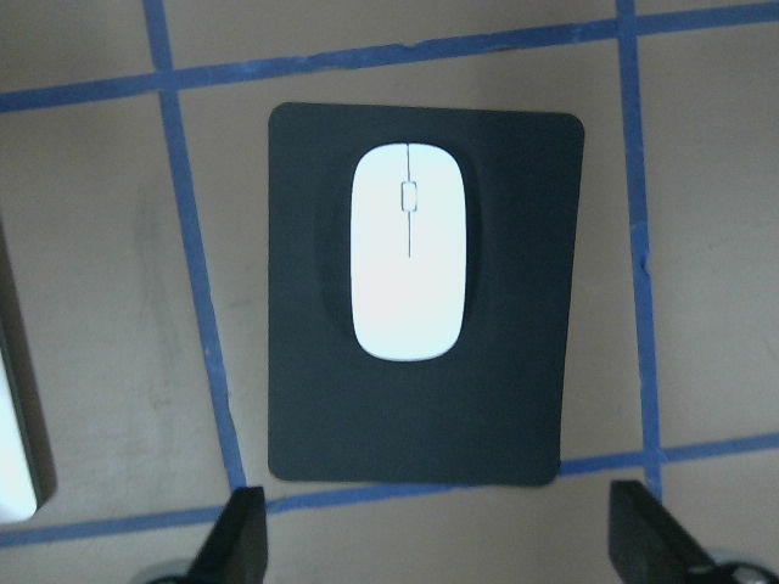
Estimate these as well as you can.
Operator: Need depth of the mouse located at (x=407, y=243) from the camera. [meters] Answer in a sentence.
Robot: The mouse located at (x=407, y=243) sits 0.291 m from the camera.
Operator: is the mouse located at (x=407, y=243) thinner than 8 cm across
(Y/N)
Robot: Y.
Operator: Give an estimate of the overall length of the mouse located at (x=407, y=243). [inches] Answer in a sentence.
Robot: The longest side of the mouse located at (x=407, y=243) is approximately 4.5 in.
